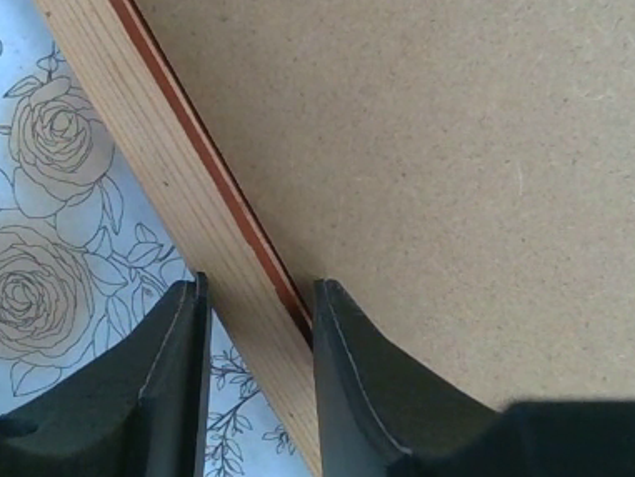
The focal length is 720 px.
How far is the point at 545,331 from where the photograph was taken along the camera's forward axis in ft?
0.494

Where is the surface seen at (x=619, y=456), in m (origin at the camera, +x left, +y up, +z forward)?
(-0.014, -0.010, 0.034)

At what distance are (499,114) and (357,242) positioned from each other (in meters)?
0.038

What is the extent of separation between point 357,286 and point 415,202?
22mm

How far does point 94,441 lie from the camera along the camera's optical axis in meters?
0.060

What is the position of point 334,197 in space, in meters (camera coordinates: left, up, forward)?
(-0.003, 0.009, 0.149)

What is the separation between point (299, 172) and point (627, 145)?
0.063m

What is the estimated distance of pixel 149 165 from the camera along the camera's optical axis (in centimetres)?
14.3

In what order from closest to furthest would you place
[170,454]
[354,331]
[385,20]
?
[170,454] → [354,331] → [385,20]

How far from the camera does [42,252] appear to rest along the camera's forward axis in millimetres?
170

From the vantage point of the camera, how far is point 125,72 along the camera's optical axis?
0.452ft

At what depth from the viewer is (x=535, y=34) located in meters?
0.134

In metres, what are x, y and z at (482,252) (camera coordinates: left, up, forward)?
(-0.033, -0.003, 0.148)

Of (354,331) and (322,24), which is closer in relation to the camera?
(354,331)

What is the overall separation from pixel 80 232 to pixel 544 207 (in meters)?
0.103

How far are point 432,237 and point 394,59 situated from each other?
0.037 meters

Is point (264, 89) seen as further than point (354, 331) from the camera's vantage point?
Yes

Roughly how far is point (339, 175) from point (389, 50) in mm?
27

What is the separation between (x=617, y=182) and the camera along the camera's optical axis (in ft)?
0.459

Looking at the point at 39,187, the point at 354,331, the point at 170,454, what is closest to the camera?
the point at 170,454

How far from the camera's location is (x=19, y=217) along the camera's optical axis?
0.168m

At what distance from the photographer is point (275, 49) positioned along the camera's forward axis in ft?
0.465
